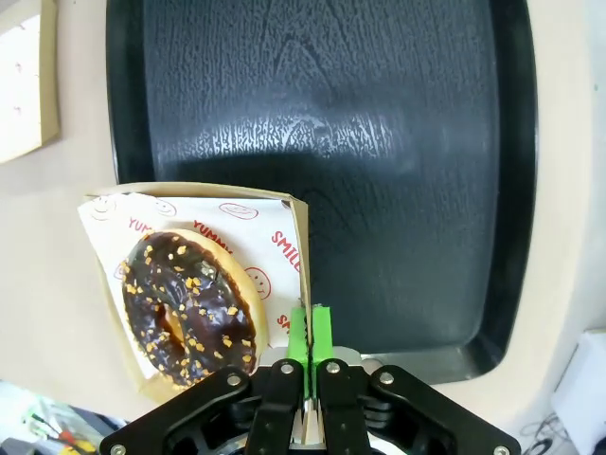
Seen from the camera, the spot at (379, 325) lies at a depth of 0.263 m.
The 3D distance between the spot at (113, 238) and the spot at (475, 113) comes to 0.237 m.
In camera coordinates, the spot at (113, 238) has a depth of 0.156 m.
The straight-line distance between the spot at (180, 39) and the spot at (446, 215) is 0.227 m.
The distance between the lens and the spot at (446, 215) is 0.232 m.
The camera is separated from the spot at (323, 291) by 0.256 m.
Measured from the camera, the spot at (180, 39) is 0.203 m away.
